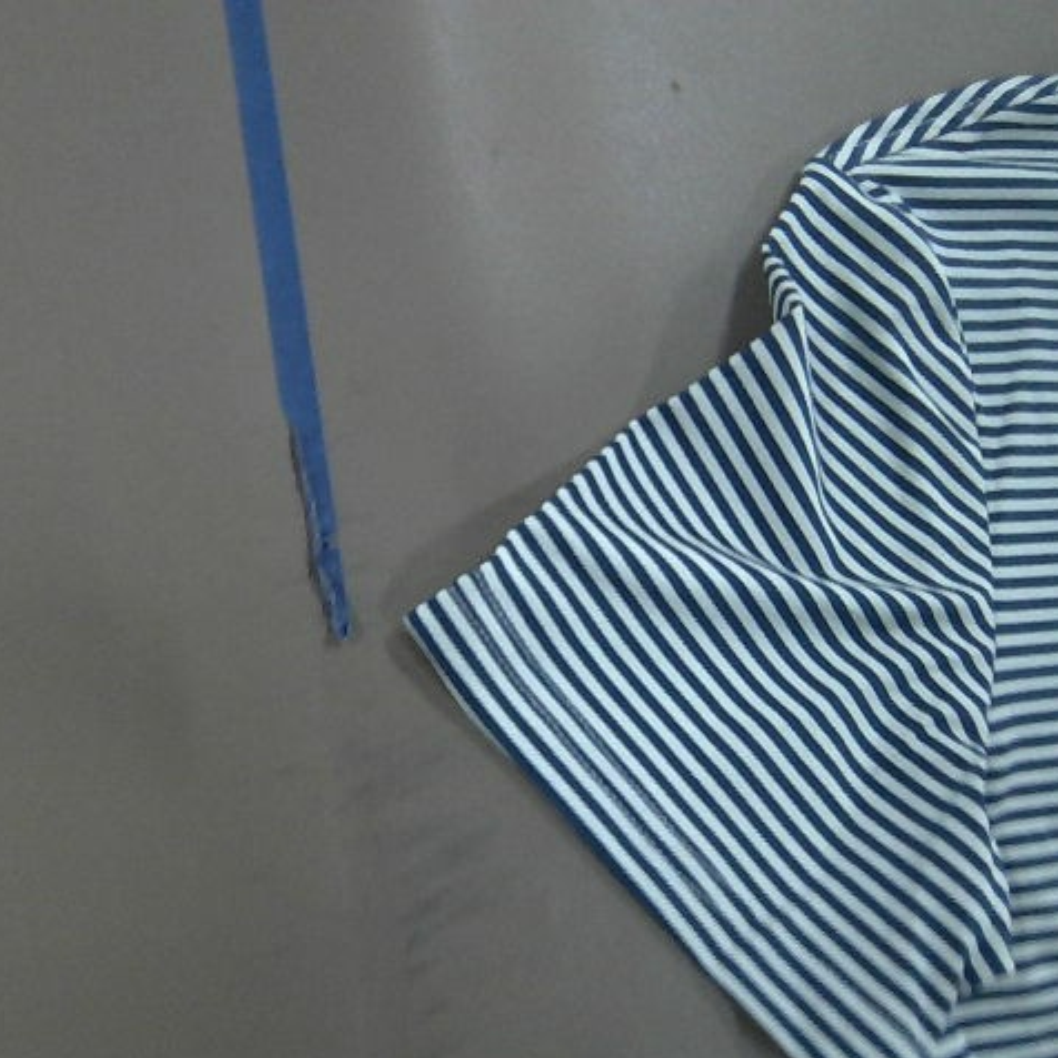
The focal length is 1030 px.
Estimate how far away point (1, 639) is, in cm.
24.7
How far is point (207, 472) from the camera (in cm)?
26.1
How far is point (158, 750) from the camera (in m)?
0.250
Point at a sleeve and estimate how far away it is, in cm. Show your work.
Pixel: (725, 645)
Opposite edges: (604, 447), (1004, 883)
Span in the image = √((1004 − 604)² + (883 − 447)²) = 592 px
True span ≈ 15.3 cm
Distance from the camera = focal length × true span ÷ span in the image = 1030 × 15.3 ÷ 592 = 26.6 cm
